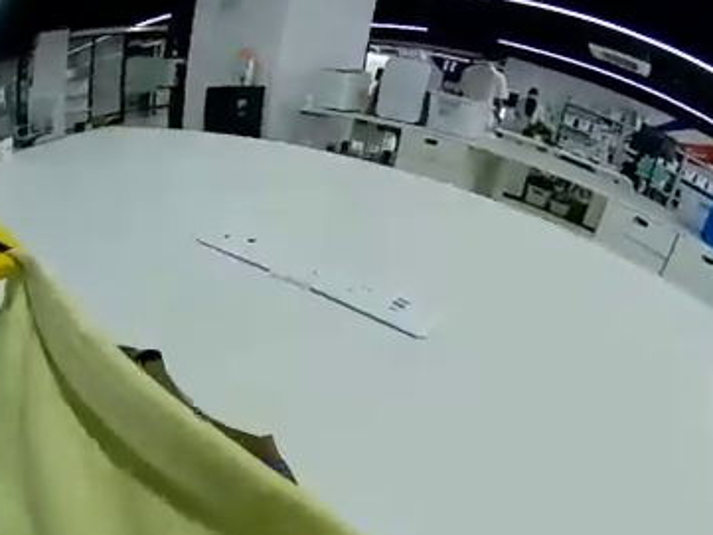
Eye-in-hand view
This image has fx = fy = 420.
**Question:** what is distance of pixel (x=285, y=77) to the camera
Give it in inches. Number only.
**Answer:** 103.2

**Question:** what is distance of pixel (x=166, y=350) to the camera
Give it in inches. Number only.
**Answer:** 11.2

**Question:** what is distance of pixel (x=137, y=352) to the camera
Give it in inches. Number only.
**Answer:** 10.7

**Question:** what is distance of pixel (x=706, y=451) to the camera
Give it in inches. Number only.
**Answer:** 10.0

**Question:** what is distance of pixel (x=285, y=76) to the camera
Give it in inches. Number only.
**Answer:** 103.0

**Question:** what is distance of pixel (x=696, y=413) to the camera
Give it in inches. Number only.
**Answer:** 11.9

